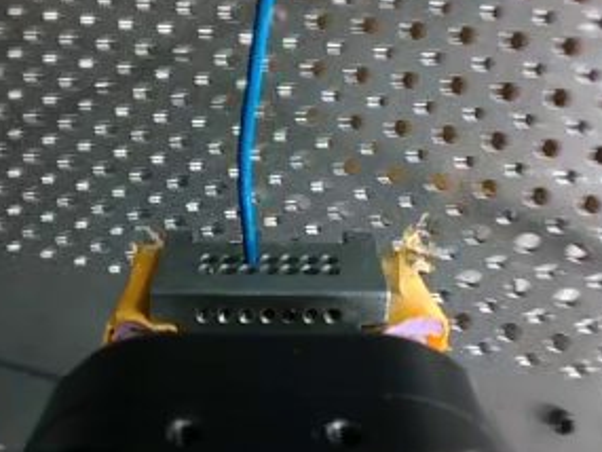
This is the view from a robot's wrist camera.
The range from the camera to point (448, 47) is 26.6 centimeters.
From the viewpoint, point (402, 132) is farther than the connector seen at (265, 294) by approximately 16.8 centimeters.
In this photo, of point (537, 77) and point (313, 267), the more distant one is point (537, 77).
